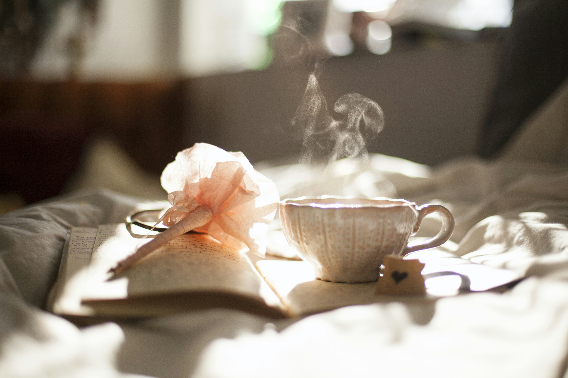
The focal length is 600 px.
Query: Between the small paper tag located at 401,277 and the white teacup located at 355,233, what's the distance?
[A] 3.2 centimetres
[B] 4.7 centimetres
[C] 9.8 centimetres
[D] 6.8 centimetres
Result: B
Query: What is the depth value of the open book?
[A] 37.6 centimetres
[B] 21.5 centimetres
Result: A
Query: What's the camera depth reading for the white teacup?
[A] 11.3 centimetres
[B] 21.6 centimetres
[C] 41.3 centimetres
Result: C
Query: If I drew a straight line from the open book located at 214,277 to the spot at pixel 356,314, how long would it be?
[A] 9.1 centimetres
[B] 19.6 centimetres
[C] 4.2 centimetres
Result: A
